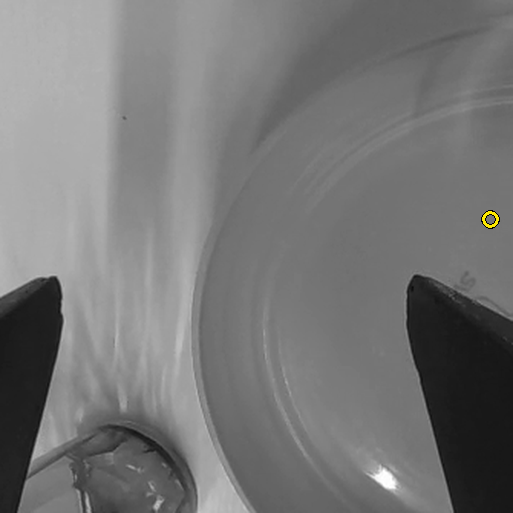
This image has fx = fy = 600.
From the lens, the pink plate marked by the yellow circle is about 17.9cm away.
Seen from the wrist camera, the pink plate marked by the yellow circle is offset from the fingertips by 7.7cm right.
